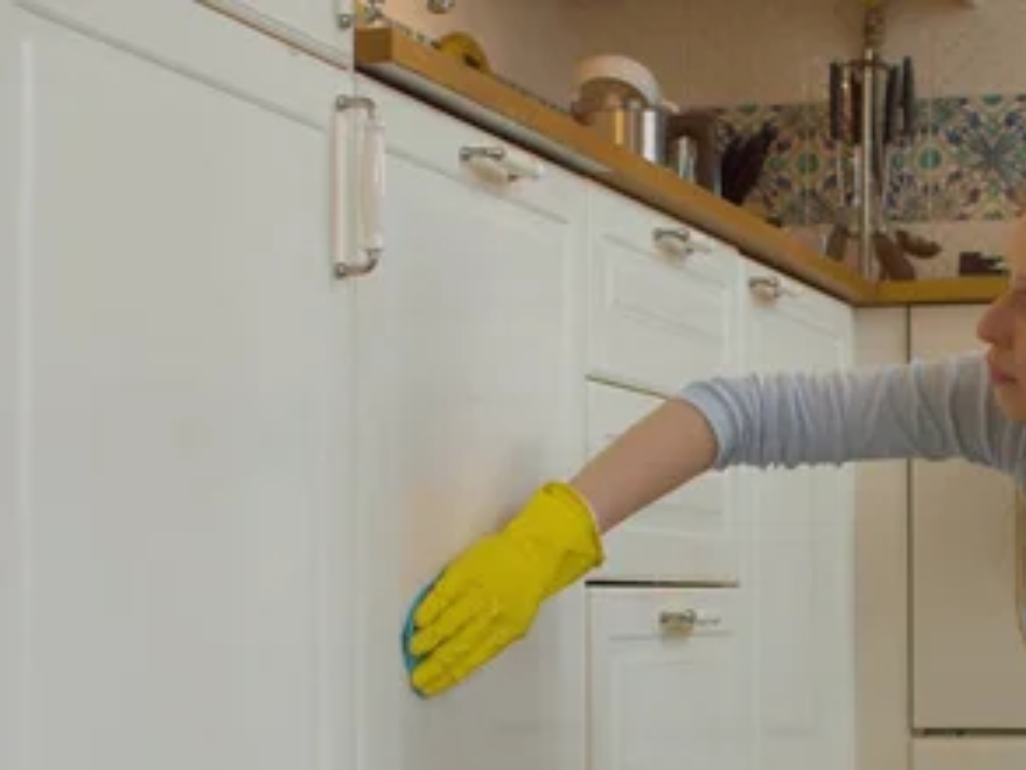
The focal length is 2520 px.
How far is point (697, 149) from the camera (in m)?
3.73
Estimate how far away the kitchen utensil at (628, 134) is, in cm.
307.2
